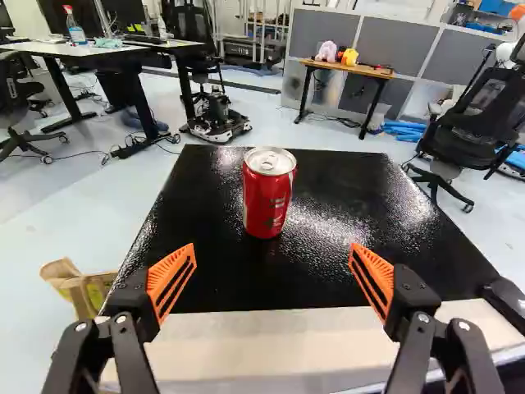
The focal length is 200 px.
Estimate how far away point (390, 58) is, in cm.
233.6
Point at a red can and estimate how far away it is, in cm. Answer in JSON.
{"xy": [269, 192], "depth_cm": 20.9}
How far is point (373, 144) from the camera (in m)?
2.408
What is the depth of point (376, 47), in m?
2.292
